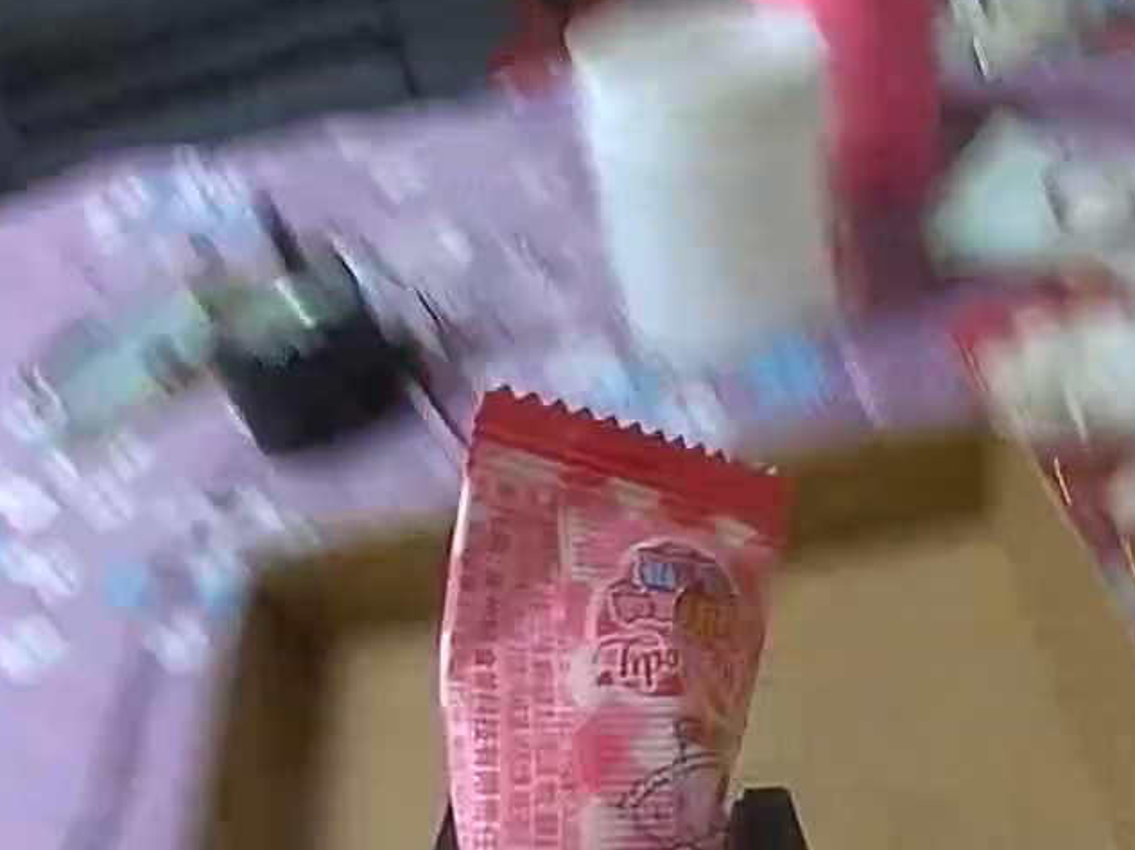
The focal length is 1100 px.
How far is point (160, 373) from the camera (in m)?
0.44
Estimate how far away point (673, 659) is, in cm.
10.2
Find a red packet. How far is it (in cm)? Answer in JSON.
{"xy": [614, 563], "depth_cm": 10.2}
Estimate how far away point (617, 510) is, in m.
0.10
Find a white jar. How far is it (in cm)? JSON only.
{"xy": [703, 94], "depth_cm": 31.3}
